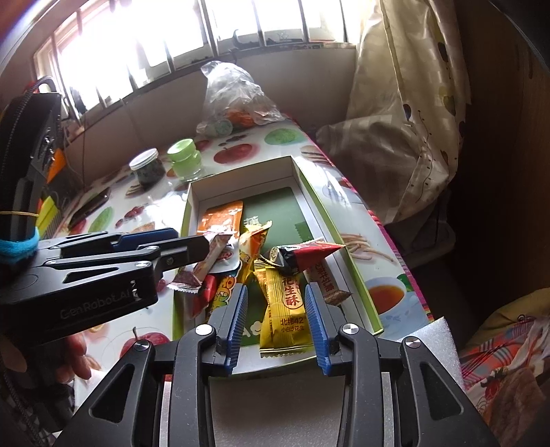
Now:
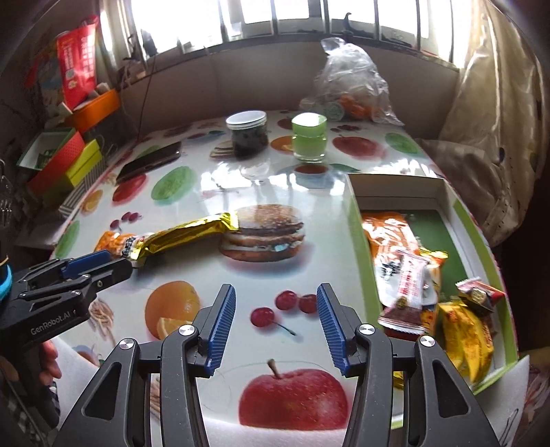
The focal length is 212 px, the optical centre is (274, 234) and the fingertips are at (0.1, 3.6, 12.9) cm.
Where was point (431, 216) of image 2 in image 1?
[282, 193]
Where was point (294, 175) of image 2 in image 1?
[173, 194]
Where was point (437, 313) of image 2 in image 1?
[238, 277]
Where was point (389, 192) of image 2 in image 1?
[238, 185]
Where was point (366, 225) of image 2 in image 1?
[204, 220]
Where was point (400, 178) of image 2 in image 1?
[243, 169]
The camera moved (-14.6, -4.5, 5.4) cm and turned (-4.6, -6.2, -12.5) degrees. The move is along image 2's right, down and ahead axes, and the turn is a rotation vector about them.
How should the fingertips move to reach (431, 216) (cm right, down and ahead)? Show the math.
In image 1: (282, 193)
Lens distortion: too large to triangulate
Depth ≈ 21.3 cm
Right of the camera ≈ 19.9 cm
Down from the camera ≈ -2.3 cm
Offset = (right, down, depth) − fingertips = (19.9, -2.3, 21.3) − (0.1, 3.6, 12.9) = (19.8, -5.9, 8.4) cm
Is that point where the fingertips would close? no
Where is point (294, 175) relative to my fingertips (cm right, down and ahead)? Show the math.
In image 1: (173, 194)
Lens distortion: too large to triangulate
Depth ≈ 29.2 cm
Right of the camera ≈ 2.8 cm
Down from the camera ≈ -8.4 cm
Offset = (right, down, depth) − fingertips = (2.8, -8.4, 29.2) − (0.1, 3.6, 12.9) = (2.7, -12.0, 16.3) cm
Is that point where the fingertips would close? no
